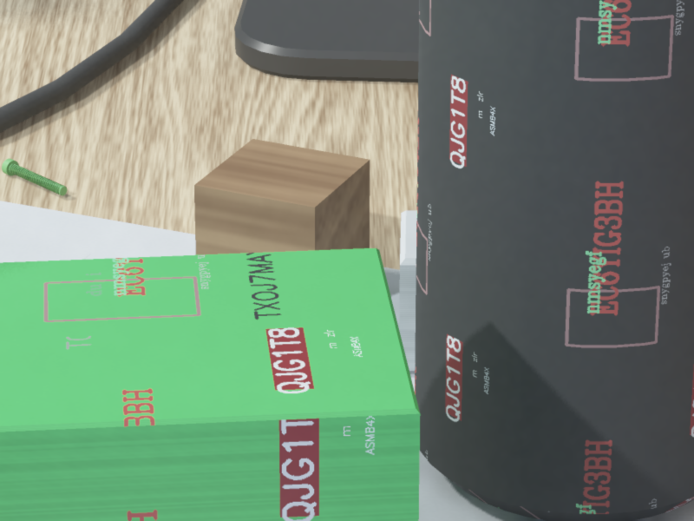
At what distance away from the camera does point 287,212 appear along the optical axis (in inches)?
29.34

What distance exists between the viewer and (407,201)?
0.832 meters

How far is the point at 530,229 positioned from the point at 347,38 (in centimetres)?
30.2

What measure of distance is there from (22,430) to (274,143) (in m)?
0.250

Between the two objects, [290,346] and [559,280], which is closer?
[290,346]

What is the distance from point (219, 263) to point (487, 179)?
0.065 m

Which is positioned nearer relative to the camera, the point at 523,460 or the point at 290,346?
the point at 290,346

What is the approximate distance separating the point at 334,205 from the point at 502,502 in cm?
12.0

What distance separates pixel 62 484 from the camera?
1.792 feet

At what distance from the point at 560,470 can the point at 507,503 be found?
1.6 centimetres

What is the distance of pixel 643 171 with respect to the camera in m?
0.623

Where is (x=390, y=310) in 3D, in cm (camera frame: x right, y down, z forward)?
(0.9, 1.0, 58.5)

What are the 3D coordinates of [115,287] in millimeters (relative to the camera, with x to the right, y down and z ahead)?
(-47, 6, 595)

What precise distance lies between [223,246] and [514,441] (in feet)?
0.435

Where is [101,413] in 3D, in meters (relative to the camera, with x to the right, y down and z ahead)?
(-0.046, 0.029, 0.545)

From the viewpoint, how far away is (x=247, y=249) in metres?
0.755

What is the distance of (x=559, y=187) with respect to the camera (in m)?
0.625

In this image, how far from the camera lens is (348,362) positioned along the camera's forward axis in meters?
0.565

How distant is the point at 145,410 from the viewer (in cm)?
54.7

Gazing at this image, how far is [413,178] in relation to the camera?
84.7 cm
